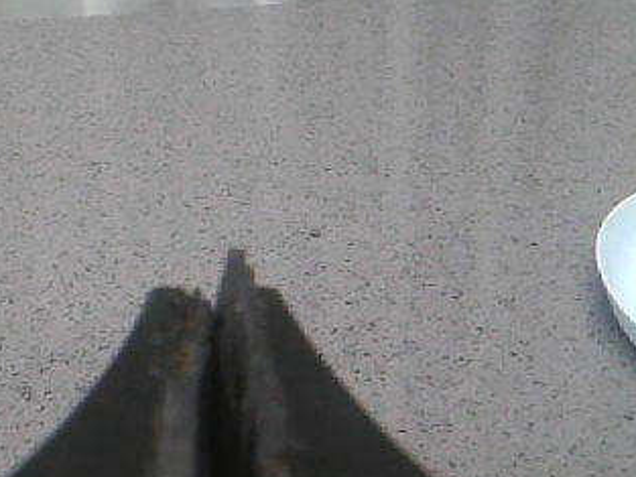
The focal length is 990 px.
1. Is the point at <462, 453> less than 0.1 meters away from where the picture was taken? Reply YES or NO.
NO
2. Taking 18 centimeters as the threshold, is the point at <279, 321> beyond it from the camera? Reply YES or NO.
NO
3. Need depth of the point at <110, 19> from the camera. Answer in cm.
Somewhere near 72.4 centimeters.
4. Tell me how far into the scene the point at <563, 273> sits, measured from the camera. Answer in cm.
Approximately 44.2 centimeters.
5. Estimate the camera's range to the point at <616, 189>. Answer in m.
The depth is 0.507 meters.
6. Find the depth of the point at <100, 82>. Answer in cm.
It's about 62.0 centimeters away.
